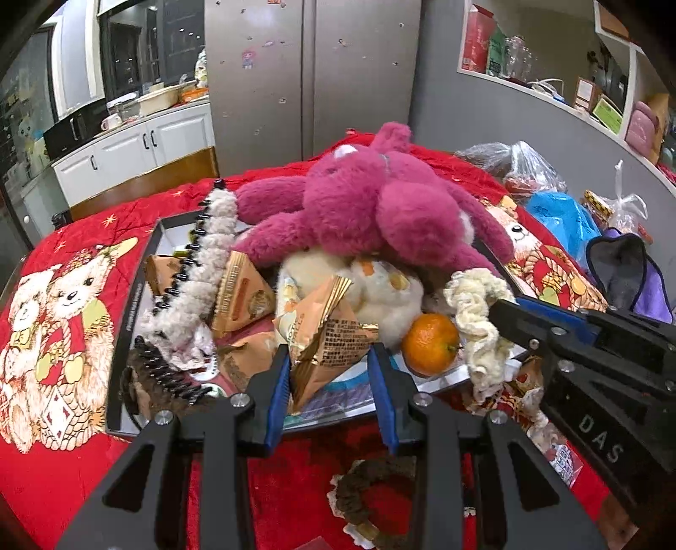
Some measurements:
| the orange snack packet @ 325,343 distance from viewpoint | 9.7 centimetres |
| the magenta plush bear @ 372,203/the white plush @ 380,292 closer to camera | the magenta plush bear |
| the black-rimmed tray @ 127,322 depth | 14.9 centimetres |
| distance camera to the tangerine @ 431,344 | 14.5 centimetres |
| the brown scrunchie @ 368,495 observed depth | 11.2 centimetres |
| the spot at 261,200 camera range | 18.2 centimetres |
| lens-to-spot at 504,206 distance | 32.3 centimetres |
